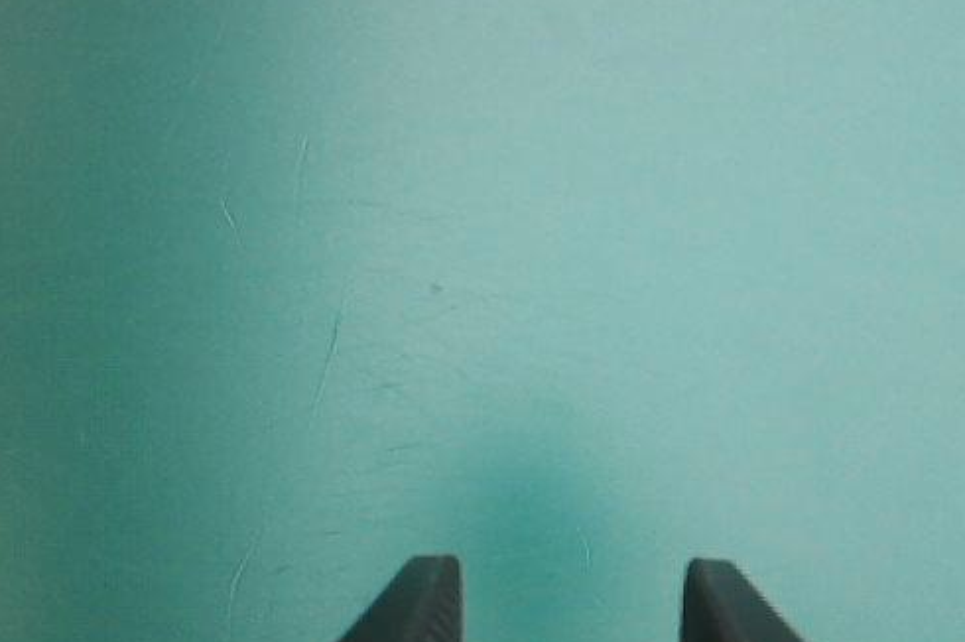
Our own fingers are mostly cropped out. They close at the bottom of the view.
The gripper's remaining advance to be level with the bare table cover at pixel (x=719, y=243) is 23.4 cm.
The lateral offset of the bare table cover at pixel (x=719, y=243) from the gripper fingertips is 5.5 cm right.
